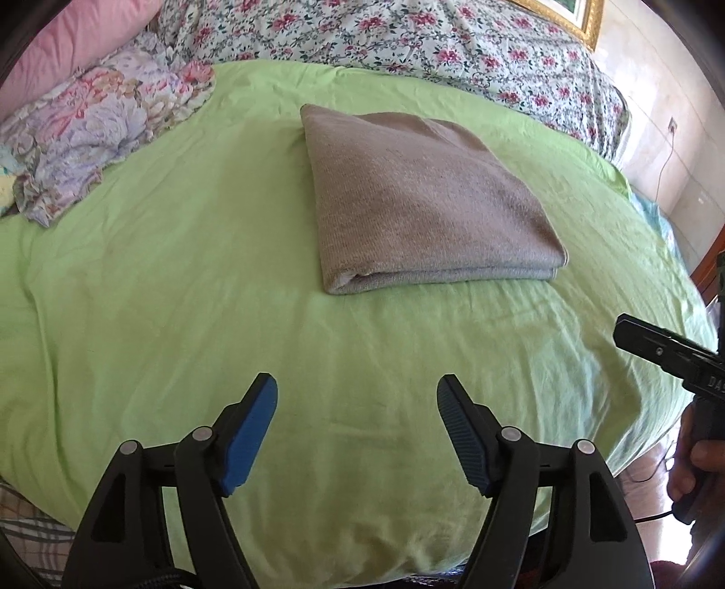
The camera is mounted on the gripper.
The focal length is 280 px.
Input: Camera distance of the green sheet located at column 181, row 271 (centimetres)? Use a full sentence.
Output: From the viewpoint of this photo, the green sheet located at column 181, row 271 is 18.3 cm away.
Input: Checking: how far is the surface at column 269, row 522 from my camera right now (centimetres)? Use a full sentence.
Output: The surface at column 269, row 522 appears at a camera distance of 10.2 cm.
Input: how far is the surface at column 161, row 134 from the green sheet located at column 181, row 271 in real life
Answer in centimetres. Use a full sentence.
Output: The distance of the green sheet located at column 181, row 271 from the surface at column 161, row 134 is about 39.0 cm.
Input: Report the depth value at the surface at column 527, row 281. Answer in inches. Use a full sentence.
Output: The depth of the surface at column 527, row 281 is 9.0 in.
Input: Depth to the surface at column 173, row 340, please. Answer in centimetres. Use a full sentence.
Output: The surface at column 173, row 340 sits 15.2 cm from the camera.
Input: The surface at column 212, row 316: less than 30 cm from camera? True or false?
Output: True
